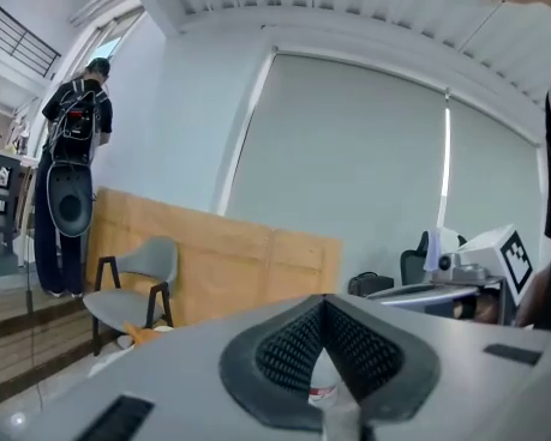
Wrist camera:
Seen from the camera, the point at [339, 48] lies at a depth of 1103 mm.
Seen from the camera, the point at [255, 162] lies at a depth of 1337 mm.
Seen from the camera, the point at [420, 84] lies at a depth of 1049 mm.
Seen from the camera, the point at [227, 193] lies at a depth of 1333 mm.
Seen from the camera, the point at [372, 133] lies at a depth of 1174 mm.
Seen from the camera, the point at [339, 60] lies at a depth of 1189 mm.
The estimated depth of the point at [269, 92] from the camera is 1322 mm.
